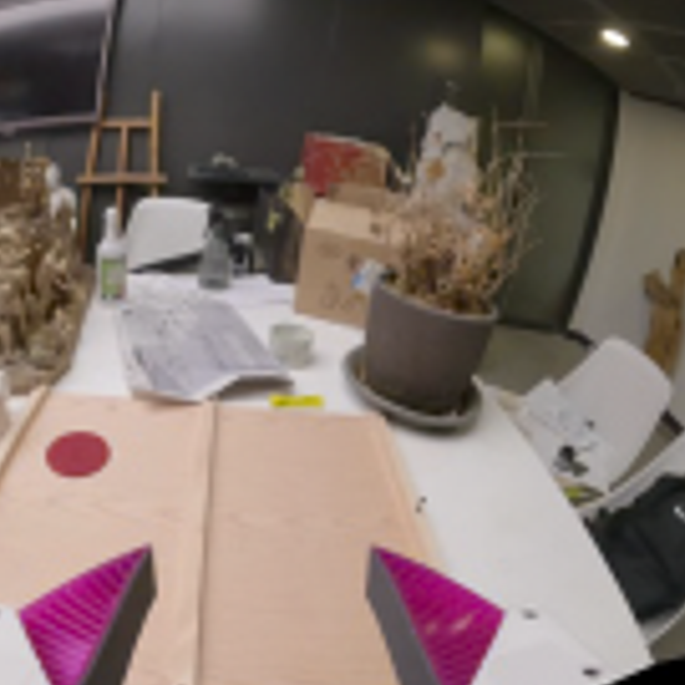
[INFO] the light wooden board seen at (230, 525) camera depth: 0.5 m
[INFO] the cardboard box seen at (347, 251) depth value: 1.0 m
[INFO] farther one between the surface at (286, 515) and the wooden easel seen at (124, 159): The wooden easel seen at (124, 159)
[INFO] 3D dist the white table seen at (560, 586) to the small red disc seen at (78, 454): 0.7 m
[INFO] far object the surface at (591, 256) vs the small red disc seen at (78, 454): The surface at (591, 256)
[INFO] sensor-to-white table seen at (560, 586) distance: 0.5 m
